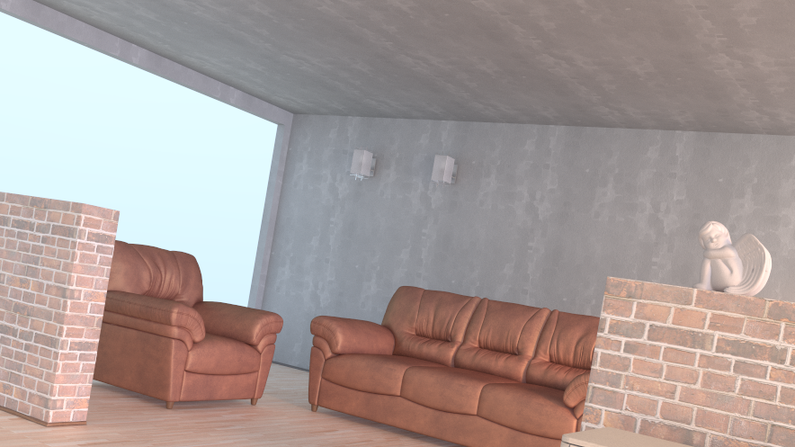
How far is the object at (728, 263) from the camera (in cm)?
237.7
